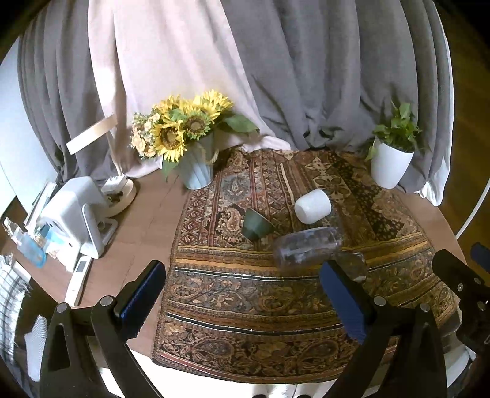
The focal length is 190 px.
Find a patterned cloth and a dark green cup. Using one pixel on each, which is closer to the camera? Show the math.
Patterned cloth: at (245, 300), depth ≈ 30.5 cm
Dark green cup: at (256, 224), depth ≈ 36.7 cm
Compare the depths: 30.5 < 36.7
Closer: patterned cloth
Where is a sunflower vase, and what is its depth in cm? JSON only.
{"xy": [196, 168], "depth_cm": 50.1}
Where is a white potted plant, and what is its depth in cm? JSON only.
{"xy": [390, 162], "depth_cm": 41.0}
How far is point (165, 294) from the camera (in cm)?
31.9
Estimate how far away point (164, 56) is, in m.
0.376
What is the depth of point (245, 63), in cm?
45.5
